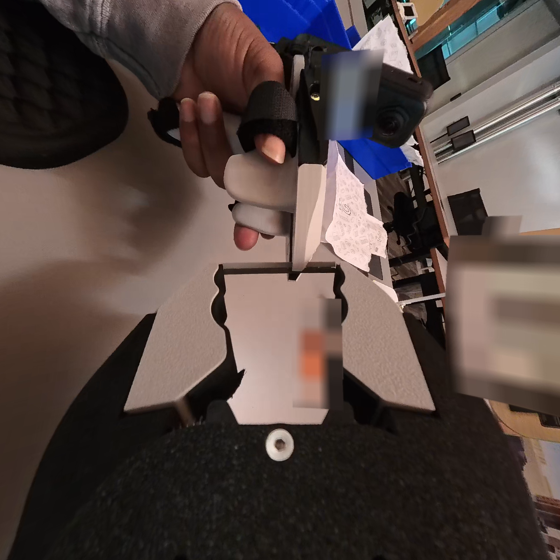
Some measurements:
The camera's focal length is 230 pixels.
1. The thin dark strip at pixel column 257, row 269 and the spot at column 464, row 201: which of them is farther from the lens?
The spot at column 464, row 201
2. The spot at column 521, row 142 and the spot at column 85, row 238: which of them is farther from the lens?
The spot at column 521, row 142
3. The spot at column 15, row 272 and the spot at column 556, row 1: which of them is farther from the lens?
The spot at column 556, row 1
